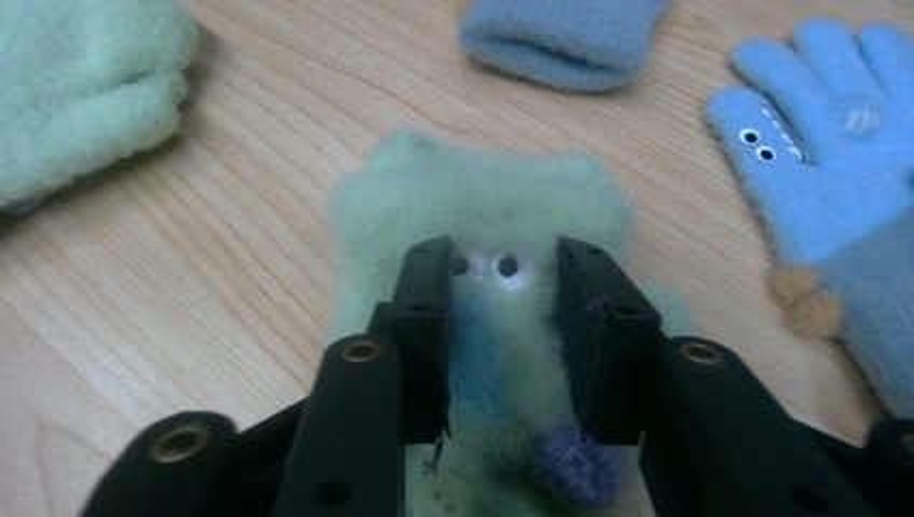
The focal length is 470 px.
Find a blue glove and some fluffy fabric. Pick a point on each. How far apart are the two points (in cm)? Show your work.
Blue glove: pixel (813, 130), depth ≈ 13.1 cm
Fluffy fabric: pixel (572, 44), depth ≈ 13.5 cm
Difference across the image ≈ 7.2 cm
Depth difference = 13.5 - 13.1 = 0.4 cm
Distance = √(difference across the image² + depth difference²) = √(7.2² + 0.4²) = 7.2 cm
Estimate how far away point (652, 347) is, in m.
0.070
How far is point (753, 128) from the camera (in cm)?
13.3
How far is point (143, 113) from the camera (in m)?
0.128
